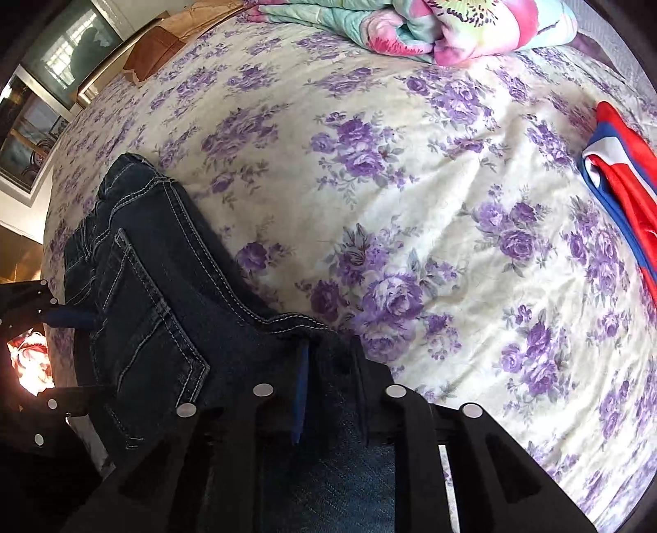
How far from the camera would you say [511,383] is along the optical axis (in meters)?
0.097

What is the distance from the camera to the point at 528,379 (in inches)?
3.74

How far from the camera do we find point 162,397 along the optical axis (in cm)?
10.2

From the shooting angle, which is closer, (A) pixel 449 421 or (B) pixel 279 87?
(A) pixel 449 421

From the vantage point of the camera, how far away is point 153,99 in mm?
217

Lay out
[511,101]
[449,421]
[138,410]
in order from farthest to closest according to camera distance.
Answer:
[511,101] → [138,410] → [449,421]

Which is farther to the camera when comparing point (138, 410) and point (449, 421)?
point (138, 410)

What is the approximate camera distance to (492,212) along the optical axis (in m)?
0.118

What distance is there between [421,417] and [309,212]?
106 mm

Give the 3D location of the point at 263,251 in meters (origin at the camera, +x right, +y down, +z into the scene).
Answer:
(-0.034, -0.015, 0.127)

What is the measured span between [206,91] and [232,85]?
3.6cm

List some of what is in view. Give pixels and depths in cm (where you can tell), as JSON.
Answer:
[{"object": "jeans", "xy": [163, 304], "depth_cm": 11.4}, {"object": "brown cushion", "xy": [152, 54]}, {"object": "folded flowered quilt", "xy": [430, 24]}]

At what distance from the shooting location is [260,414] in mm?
68

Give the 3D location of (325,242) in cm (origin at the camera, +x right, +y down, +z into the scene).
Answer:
(-0.2, -1.8, 12.5)

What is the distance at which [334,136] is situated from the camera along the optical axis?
0.132 meters

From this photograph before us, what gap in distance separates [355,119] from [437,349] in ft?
0.455

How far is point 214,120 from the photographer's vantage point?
0.558 feet

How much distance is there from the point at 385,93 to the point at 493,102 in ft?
0.297
